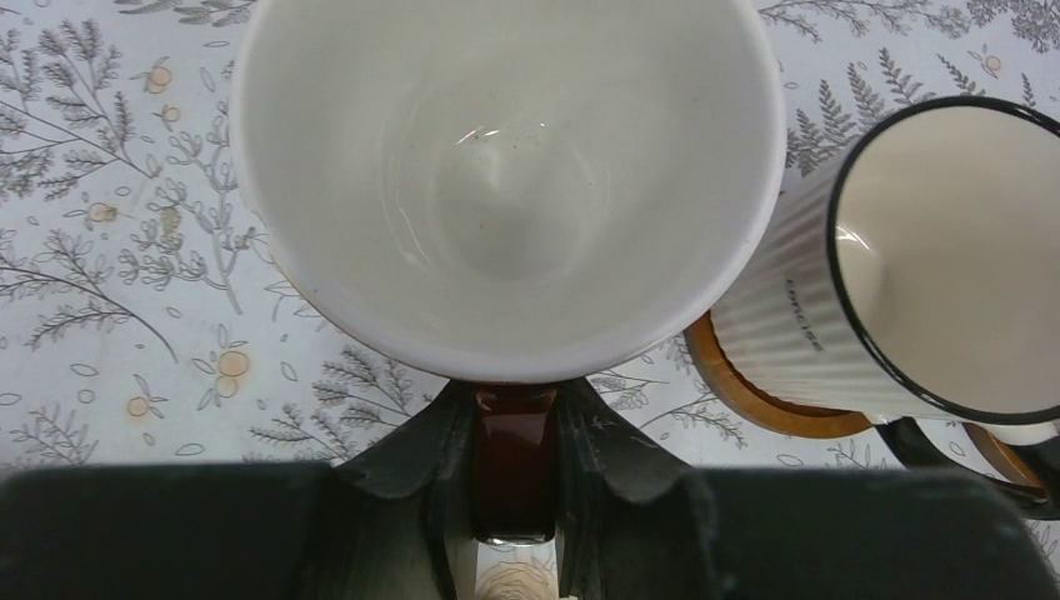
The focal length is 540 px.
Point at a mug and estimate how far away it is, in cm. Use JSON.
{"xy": [509, 155], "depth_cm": 14.0}
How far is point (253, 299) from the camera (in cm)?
23.5
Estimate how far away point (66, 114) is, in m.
0.24
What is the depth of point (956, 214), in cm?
18.4
